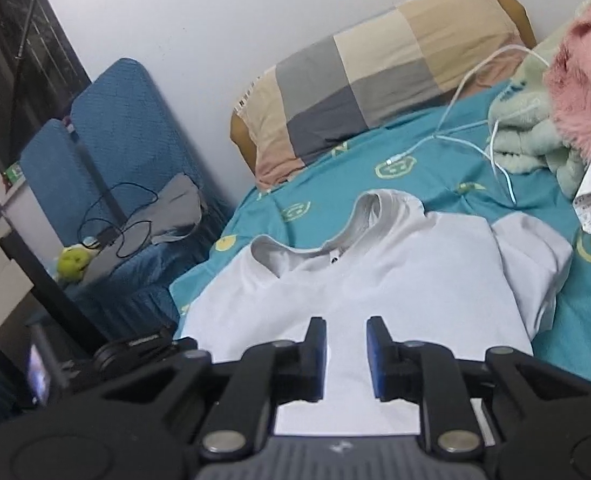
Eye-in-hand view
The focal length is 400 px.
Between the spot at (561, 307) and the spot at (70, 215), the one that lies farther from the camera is the spot at (70, 215).
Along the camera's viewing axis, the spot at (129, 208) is 1346 millimetres out.
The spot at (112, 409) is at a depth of 63 millimetres.
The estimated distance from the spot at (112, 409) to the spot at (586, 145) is 374 millimetres.
